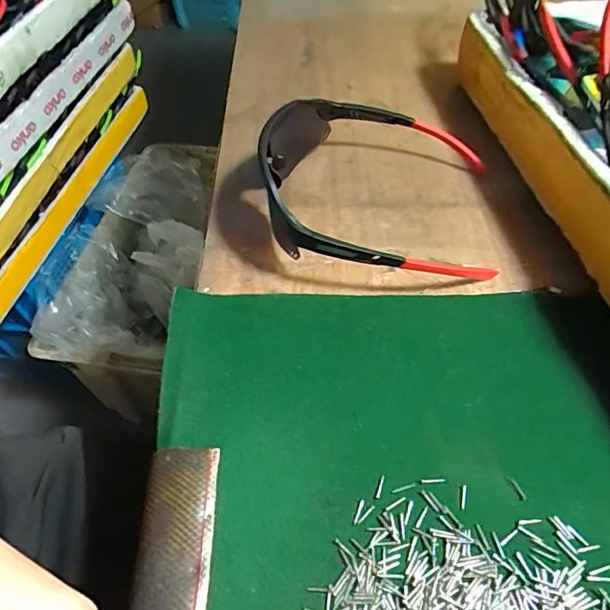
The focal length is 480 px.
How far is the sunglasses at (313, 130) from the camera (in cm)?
35.7
